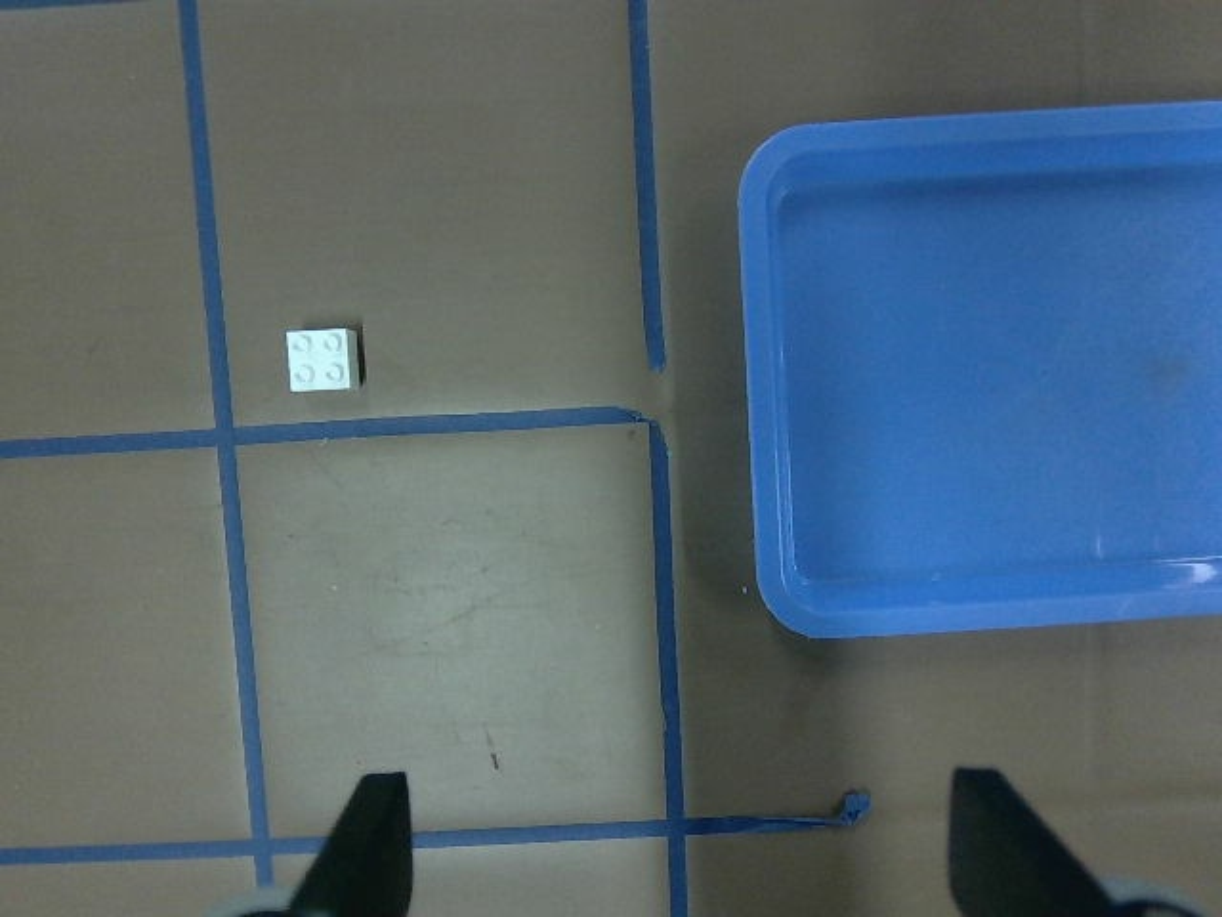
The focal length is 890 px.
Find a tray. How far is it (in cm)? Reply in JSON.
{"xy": [982, 295], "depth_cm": 48.4}
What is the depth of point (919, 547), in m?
0.49
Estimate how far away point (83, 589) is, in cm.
50.2
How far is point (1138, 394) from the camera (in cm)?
48.7
